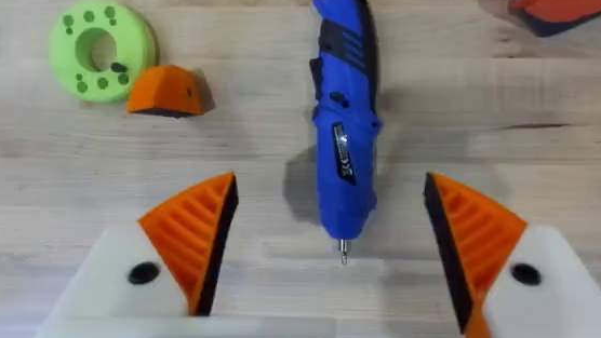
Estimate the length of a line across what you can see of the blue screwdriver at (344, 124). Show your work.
Actual span ≈ 5.4 cm
Edge pixels: (313, 125), (379, 123)
Span in the image = √((379 - 313)² + (125 - 123)²) = 66 px
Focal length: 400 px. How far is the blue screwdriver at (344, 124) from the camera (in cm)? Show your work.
Depth = focal length × actual span / span in the image = 400 × 5.4 / 66 = 32.7 cm
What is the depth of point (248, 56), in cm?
35.1
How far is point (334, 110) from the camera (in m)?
0.312
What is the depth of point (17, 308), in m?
0.386
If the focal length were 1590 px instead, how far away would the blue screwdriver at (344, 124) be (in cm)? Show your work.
Depth = focal length × actual span / span in the image = 1590 × 5.4 / 66 = 130.1 cm
